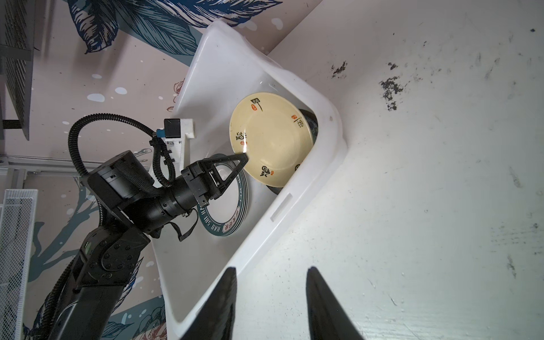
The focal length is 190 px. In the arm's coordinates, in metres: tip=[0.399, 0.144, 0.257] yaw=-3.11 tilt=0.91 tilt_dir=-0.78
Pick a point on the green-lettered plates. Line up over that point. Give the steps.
Green-lettered plates: at (232, 227)
Going straight down, the gripper lands at: (380, 223)
Offset right in the picture ≈ -0.278 m
Offset up in the picture ≈ -0.025 m
Picture right, in the arm's axes = (cos(yaw), sin(yaw)) = (cos(-3.11), sin(-3.11)) = (-1.000, -0.032)
Picture up, in the arm's axes = (-sin(yaw), cos(yaw)) = (0.032, -1.000)
Move = offset right × picture right + offset up × picture up = -0.278 × (-1.000, -0.032) + (-0.025) × (0.032, -1.000) = (0.277, 0.034) m
Goal = tip + move = (0.399, 0.144) + (0.277, 0.034) = (0.676, 0.178) m
Distance to move = √(0.277² + 0.034²) = 0.279 m
Lined up already (within 0.02 m)? 0.279 ≥ 0.02, so no
